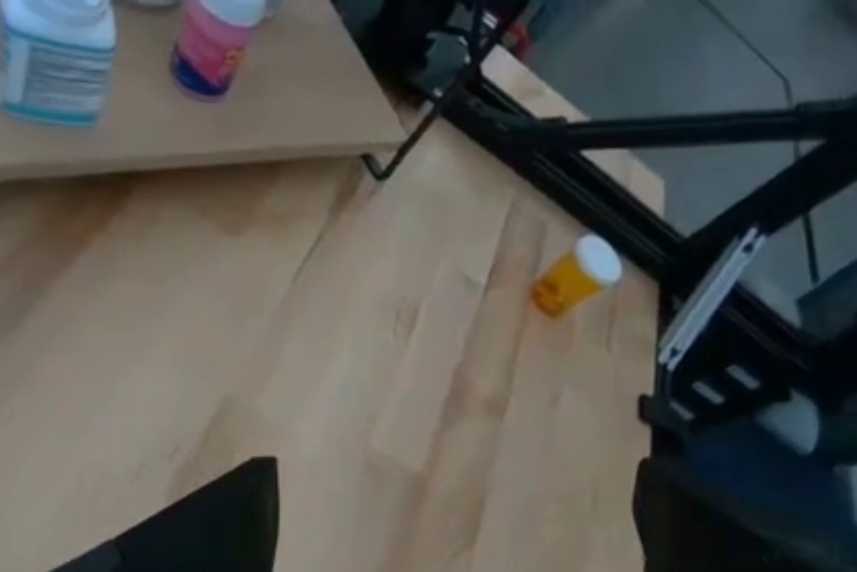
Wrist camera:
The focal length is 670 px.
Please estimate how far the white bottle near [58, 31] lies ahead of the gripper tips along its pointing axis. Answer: 24.5 cm
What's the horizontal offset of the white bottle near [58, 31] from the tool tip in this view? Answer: Left 17.1 cm
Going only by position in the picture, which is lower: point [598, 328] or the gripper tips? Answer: The gripper tips
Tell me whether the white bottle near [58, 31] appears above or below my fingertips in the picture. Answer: Above
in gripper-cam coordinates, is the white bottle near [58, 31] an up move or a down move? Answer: Up
